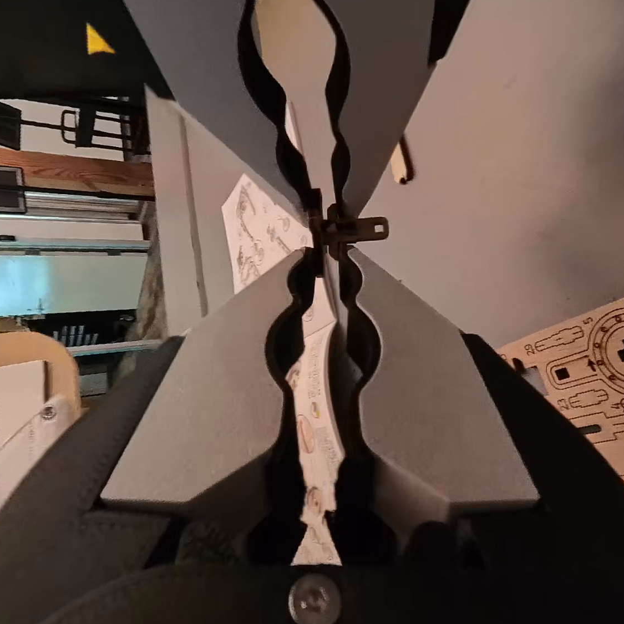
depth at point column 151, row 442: 7.5 cm.
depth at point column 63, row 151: 419.7 cm.
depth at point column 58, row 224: 397.8 cm.
